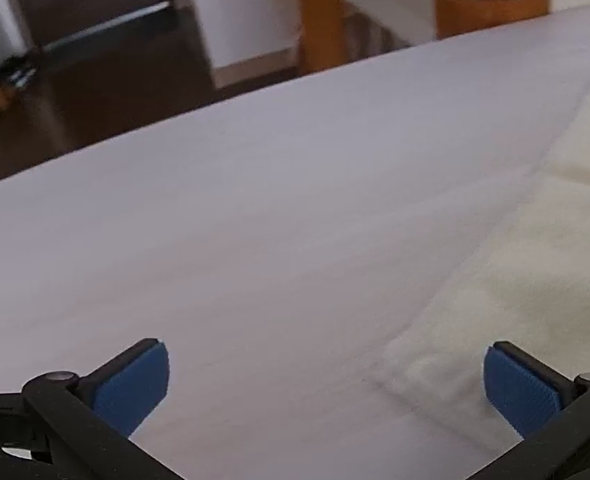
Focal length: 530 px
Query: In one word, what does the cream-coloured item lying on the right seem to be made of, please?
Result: Fabric
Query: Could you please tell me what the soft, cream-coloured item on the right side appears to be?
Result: It appears to be a piece of cloth, such as a towel.
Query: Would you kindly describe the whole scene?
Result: A pale tabletop fills most of the view, with a cream-coloured cloth lying on its right side. Two black gripper fingers with blue pads reach in from the bottom corners. Behind the table there is a dark floor, with some orange-brown wooden parts at the top of the view.
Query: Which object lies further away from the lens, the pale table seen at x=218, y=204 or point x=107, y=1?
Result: point x=107, y=1
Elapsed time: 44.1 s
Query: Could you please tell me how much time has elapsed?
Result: The elapsed time is 44.1 seconds.
